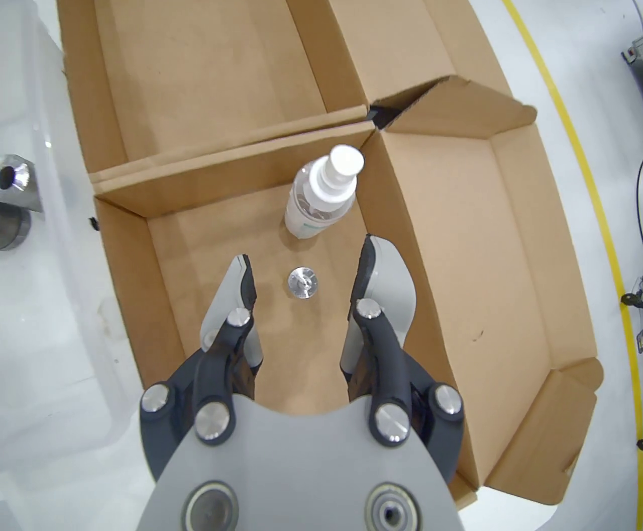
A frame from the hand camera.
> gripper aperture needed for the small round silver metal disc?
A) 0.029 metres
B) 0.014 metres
A
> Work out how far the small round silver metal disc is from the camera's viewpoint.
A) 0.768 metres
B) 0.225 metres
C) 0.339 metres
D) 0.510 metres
B
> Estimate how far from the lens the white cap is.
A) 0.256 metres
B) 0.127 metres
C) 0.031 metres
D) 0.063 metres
B
